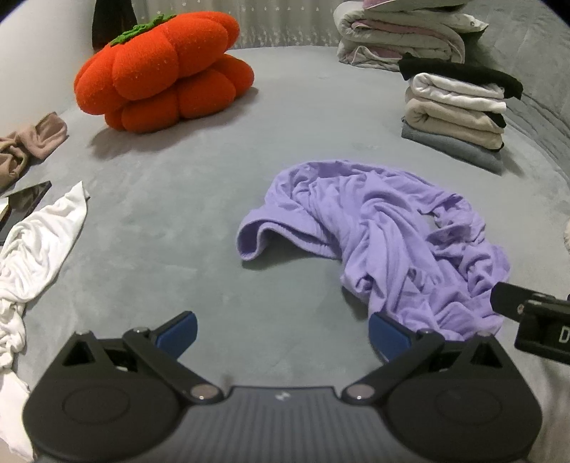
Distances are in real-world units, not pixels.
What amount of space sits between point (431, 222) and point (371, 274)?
0.444ft

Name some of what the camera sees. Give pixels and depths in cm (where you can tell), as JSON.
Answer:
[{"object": "grey bed", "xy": [178, 199], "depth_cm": 30.1}, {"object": "dark phone", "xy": [25, 199]}, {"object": "orange pumpkin cushion", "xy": [160, 67], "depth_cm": 31.4}, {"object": "brown garment", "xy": [29, 142]}, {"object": "crumpled lilac garment", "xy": [384, 234], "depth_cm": 21.0}]

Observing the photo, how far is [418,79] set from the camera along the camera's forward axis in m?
0.314

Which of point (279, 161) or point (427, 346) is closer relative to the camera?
point (427, 346)

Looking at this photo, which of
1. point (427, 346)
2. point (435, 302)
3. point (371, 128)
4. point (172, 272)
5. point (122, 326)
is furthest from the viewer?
point (371, 128)

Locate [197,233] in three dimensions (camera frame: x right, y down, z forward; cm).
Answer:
(-8.8, -1.9, 26.6)

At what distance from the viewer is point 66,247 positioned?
0.254 meters

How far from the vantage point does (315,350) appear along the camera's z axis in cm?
18.7

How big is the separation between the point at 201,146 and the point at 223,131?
56 mm

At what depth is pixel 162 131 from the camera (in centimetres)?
43.7

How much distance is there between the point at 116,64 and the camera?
29.1 cm

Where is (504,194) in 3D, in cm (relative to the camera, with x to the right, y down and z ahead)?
(34.0, -8.8, 29.7)

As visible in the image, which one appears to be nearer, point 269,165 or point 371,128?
point 269,165

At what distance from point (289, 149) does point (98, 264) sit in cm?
29.2

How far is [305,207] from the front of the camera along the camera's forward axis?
250mm

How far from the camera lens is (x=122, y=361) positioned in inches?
3.08

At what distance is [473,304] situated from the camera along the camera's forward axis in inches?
7.00

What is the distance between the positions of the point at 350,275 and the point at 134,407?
172mm
